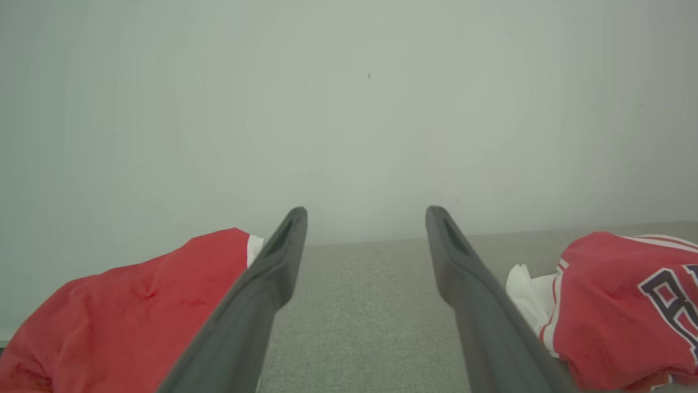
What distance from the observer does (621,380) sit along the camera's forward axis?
0.185 meters

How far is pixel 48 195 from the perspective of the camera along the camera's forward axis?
538mm

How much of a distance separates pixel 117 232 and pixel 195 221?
0.491 ft

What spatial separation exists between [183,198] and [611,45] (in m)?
0.846

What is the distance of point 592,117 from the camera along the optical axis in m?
0.552

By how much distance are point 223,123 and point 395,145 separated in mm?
305

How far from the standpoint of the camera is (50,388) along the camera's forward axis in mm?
222

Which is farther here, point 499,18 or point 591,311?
point 499,18

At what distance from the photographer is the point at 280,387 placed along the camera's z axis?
0.227 metres

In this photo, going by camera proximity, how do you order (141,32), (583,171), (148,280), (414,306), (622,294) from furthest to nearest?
(583,171)
(141,32)
(148,280)
(414,306)
(622,294)

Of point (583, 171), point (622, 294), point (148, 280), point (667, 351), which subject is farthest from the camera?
point (583, 171)

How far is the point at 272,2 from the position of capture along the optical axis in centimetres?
47.4

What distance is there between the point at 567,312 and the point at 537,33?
50.0 centimetres

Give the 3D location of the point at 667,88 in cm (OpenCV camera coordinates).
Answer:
(64.4, -22.1, 54.1)

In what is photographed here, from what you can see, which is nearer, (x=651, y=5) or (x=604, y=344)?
(x=604, y=344)

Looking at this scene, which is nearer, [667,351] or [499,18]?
[667,351]

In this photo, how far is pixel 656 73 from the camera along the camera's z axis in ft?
1.747

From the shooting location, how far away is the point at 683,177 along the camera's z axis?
60.0 cm

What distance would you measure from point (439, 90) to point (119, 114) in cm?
54.9

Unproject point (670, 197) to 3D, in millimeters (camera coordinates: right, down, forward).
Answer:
(743, 1, 614)

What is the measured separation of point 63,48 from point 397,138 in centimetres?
56.3

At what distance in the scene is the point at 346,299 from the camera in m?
0.314

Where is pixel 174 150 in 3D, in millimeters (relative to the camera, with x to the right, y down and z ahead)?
(-304, -80, 530)
